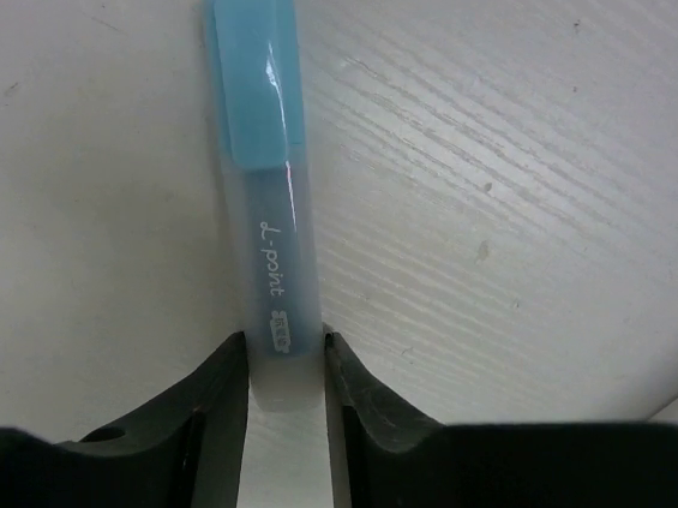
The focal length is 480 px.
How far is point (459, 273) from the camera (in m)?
0.148
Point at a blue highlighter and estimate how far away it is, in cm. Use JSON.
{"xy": [250, 29], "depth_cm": 11.7}
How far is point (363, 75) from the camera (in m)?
0.131
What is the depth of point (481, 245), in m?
0.146
